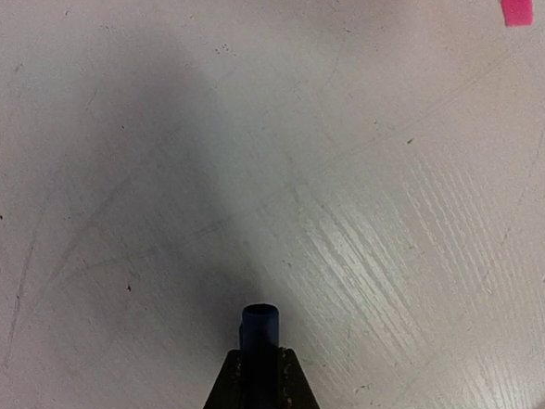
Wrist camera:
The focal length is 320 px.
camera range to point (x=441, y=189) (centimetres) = 10.1
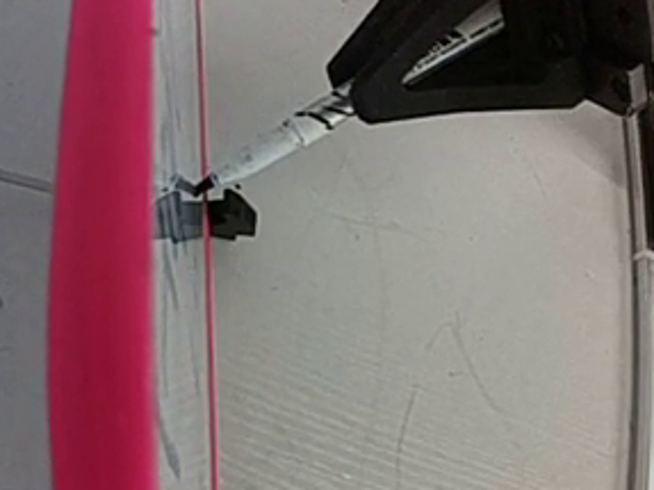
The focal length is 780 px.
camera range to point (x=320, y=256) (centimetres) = 41.0
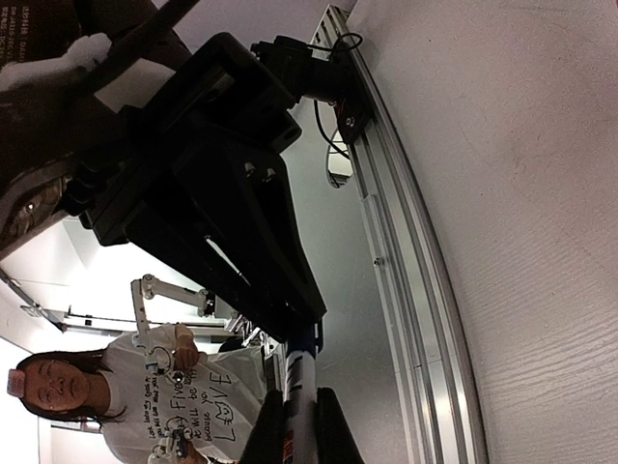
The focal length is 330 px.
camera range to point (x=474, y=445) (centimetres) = 21.1
